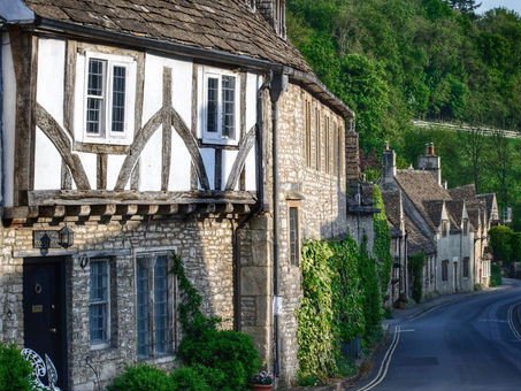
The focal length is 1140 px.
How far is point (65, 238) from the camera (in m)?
18.516
